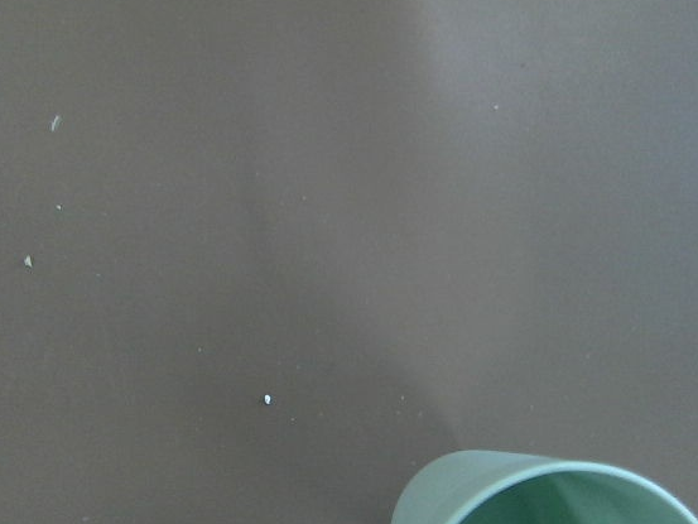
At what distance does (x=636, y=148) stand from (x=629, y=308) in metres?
0.072

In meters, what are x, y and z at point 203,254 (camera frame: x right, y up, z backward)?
(-0.061, 0.003, -0.247)

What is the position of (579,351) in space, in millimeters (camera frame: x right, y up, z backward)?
(97, -38, -244)

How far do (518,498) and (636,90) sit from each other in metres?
0.185

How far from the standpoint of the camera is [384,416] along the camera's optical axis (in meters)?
0.238

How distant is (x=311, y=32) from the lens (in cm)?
26.5

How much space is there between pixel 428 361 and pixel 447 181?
0.078 metres

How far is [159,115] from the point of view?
0.843 ft

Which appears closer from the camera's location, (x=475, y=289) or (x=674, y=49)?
(x=475, y=289)

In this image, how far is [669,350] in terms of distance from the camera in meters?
0.245

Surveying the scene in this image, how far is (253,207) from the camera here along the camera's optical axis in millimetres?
251

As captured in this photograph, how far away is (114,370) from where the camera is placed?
23.8cm

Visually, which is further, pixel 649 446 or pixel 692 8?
pixel 692 8

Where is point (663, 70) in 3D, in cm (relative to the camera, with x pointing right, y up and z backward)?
(14.3, 8.7, -26.7)

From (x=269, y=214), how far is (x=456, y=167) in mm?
83

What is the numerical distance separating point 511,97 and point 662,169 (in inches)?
2.90

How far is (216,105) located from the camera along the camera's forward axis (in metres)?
0.258

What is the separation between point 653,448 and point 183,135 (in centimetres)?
23.7

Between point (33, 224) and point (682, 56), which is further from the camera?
point (682, 56)

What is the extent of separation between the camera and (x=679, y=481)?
0.236m

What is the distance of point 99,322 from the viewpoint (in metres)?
0.241
